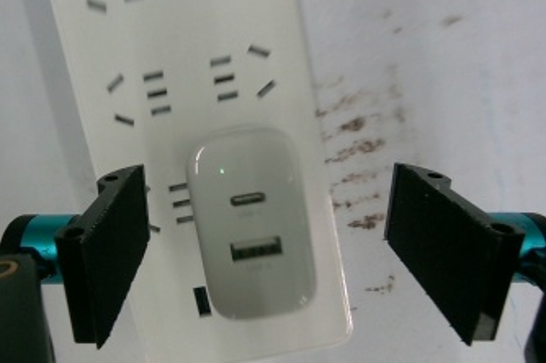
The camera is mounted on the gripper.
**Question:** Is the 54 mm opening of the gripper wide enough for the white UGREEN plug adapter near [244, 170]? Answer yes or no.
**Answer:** Yes.

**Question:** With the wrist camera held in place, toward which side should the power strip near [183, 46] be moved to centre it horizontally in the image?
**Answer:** Right.

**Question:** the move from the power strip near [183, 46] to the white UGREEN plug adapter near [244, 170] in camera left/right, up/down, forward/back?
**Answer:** 22 mm to the right, 45 mm down and 5 mm forward.

